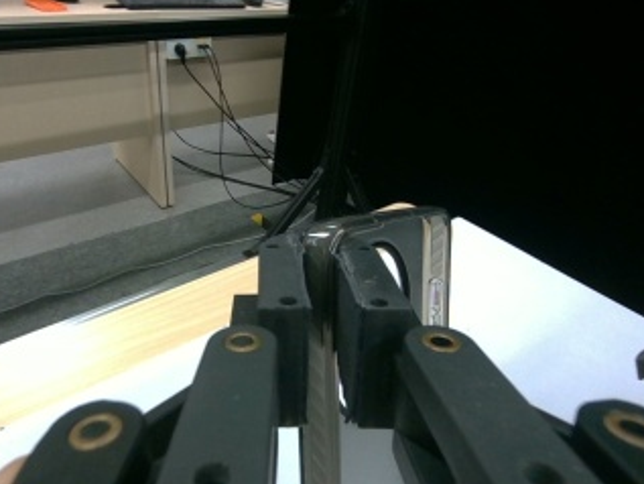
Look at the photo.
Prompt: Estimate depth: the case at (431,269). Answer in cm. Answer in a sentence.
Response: The camera is separated from the case at (431,269) by 13.4 centimeters.

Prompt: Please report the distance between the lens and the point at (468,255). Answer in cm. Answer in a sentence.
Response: From the lens, the point at (468,255) is about 58.5 centimeters away.

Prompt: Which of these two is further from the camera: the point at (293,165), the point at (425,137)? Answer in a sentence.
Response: Depth comparison of the point at (293,165) and the point at (425,137): the farther is the point at (293,165).

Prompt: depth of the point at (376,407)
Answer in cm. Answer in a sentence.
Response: The estimated depth of the point at (376,407) from the camera is 8.3 centimeters.

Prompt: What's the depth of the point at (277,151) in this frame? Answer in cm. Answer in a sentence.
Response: In this image, the depth of the point at (277,151) is roughly 161.1 centimeters.

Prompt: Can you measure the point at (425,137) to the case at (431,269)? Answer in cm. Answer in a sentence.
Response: Taking depth into account, the point at (425,137) and the case at (431,269) are 126.0 centimeters apart.

